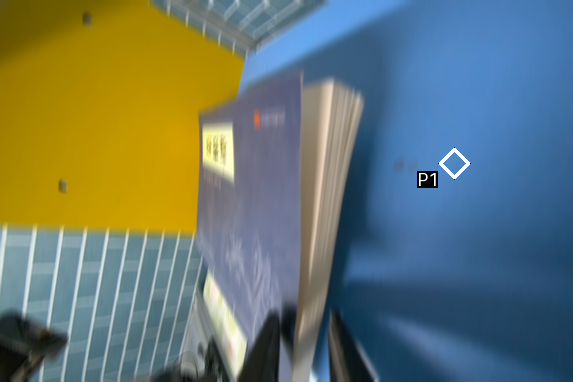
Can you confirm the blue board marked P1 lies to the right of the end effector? yes
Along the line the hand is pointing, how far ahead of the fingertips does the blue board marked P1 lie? 9 millimeters
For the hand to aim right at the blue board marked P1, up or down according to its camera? up
